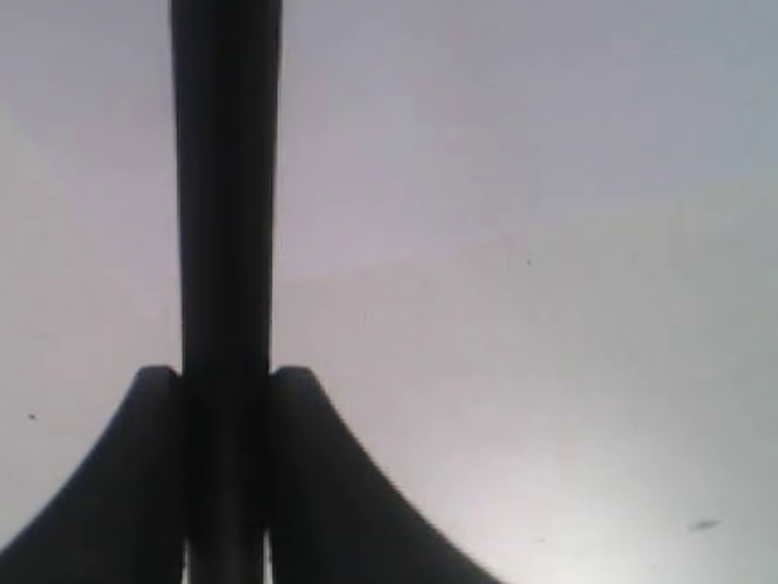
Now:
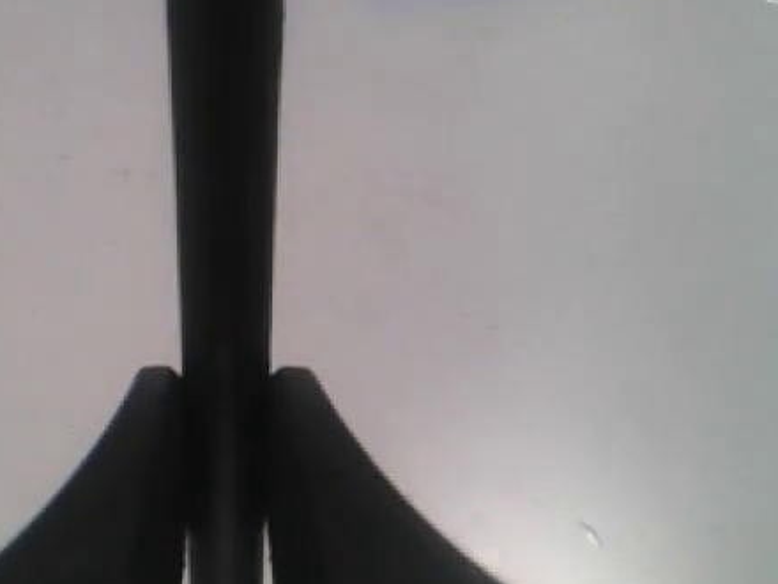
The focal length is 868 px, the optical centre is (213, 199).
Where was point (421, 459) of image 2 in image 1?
out of view
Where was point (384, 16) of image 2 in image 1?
[163, 308]
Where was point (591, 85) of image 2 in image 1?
[371, 344]
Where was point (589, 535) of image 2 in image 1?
out of view
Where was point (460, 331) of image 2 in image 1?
hidden
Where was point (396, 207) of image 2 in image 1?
hidden
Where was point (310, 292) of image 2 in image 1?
hidden
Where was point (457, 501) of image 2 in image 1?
out of view
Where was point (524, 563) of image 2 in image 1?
out of view
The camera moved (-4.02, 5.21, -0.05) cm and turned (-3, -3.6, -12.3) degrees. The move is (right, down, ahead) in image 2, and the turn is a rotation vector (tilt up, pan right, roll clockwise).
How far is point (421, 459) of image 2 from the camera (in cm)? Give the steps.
Same point in image 1: out of view, so can't triangulate
Estimated depth ~ 26.8 cm
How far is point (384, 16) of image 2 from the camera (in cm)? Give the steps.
Same point in image 1: (163, 308)
Lens distortion: small
With the camera's turn undone = (163, 308) rotated by (3, 3.6, 12.3) degrees = (200, 255)
Parallax in y = 255 - 16 = 239 px
Pixels from centre = 255 - 199 = 56 px
Depth = (focal length * move down - pixels from centre * move ahead) / parallax = (868 * 5.21 - 56 * (-0.05)) / 239 = (4522.28 - (-2.8)) / 239 = 4525.08 / 239 = 18.9 cm
